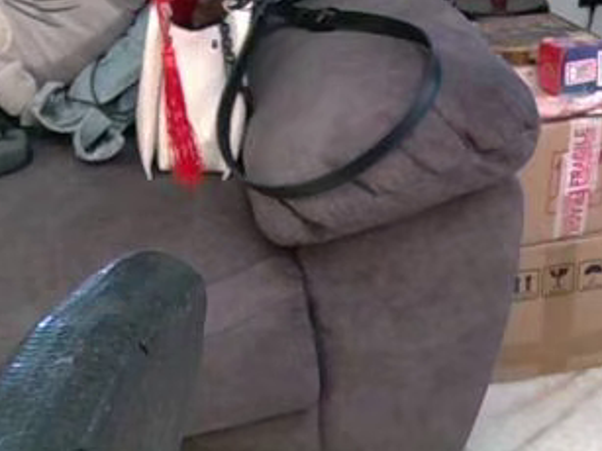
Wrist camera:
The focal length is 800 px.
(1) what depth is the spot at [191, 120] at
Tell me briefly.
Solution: The camera is separated from the spot at [191, 120] by 793 mm.
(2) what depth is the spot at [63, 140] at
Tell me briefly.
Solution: The camera is separated from the spot at [63, 140] by 937 mm.
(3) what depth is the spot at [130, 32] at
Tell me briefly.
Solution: The camera is separated from the spot at [130, 32] by 925 mm.
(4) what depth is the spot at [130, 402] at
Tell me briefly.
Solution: The camera is separated from the spot at [130, 402] by 75 mm.
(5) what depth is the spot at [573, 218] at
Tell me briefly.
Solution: The camera is separated from the spot at [573, 218] by 1041 mm.
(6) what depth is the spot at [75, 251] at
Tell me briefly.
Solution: The camera is separated from the spot at [75, 251] by 797 mm.
